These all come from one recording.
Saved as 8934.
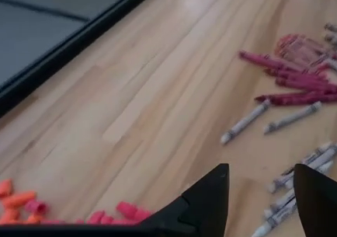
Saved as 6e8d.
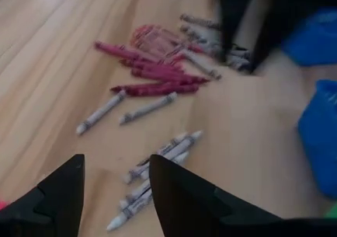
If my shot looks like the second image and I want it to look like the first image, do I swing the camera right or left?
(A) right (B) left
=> (B)
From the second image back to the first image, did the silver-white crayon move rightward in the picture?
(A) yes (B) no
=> (A)
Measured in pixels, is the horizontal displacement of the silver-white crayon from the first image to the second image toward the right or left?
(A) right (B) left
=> (B)
